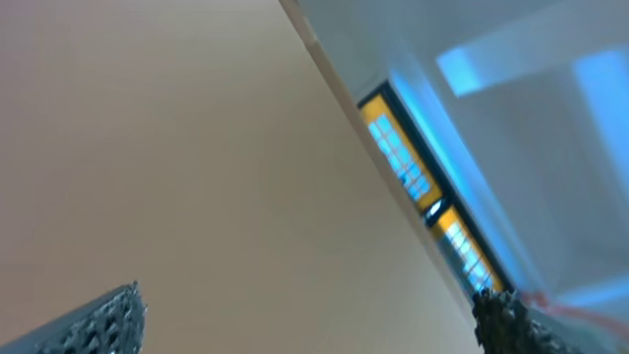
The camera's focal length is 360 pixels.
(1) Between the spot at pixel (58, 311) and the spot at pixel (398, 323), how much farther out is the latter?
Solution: Roughly 289 millimeters
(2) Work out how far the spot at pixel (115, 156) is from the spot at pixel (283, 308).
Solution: Roughly 409 millimeters
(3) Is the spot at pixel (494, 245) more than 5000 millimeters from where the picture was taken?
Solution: No
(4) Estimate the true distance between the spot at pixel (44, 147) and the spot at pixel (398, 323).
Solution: Roughly 773 millimeters
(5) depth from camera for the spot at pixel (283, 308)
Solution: Roughly 703 millimeters
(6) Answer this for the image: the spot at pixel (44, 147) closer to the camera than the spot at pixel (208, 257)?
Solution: Yes
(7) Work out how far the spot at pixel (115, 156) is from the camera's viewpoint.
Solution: Roughly 574 millimeters
